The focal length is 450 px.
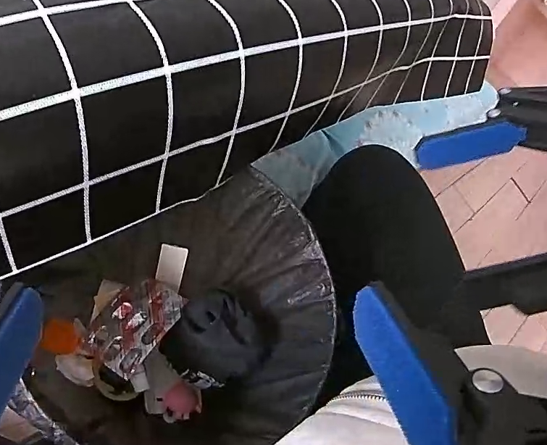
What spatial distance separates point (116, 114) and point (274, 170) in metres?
0.341

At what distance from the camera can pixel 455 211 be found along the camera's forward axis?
1.354 meters

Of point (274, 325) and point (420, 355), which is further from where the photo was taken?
point (274, 325)

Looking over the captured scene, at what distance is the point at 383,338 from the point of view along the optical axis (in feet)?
0.325

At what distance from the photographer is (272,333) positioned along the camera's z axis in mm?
346

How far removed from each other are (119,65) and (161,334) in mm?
227

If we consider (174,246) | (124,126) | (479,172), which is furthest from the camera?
(479,172)

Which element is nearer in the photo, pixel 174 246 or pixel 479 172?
pixel 174 246

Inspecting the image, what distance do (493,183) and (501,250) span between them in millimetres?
288

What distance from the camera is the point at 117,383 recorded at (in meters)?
0.335

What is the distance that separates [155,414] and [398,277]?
244 mm

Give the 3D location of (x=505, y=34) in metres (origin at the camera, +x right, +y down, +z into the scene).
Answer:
(0.987, -0.721, 1.528)

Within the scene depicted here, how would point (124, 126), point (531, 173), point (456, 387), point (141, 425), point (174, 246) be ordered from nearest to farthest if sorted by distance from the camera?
point (456, 387) → point (124, 126) → point (141, 425) → point (174, 246) → point (531, 173)

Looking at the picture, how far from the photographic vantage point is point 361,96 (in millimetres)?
360

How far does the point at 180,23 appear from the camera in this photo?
20.3 cm

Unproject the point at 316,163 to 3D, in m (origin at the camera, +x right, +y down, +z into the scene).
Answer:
(0.056, -0.075, 0.566)

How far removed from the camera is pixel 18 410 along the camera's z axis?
202 millimetres

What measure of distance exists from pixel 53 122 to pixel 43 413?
15.4 cm

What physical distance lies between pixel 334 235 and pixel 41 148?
31.8cm

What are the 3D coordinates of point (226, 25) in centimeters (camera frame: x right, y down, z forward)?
(-2.3, -10.4, 21.7)

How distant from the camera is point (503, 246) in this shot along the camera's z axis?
1.391 metres

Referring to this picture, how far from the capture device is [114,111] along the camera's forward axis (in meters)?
0.184

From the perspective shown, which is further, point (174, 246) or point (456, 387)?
point (174, 246)
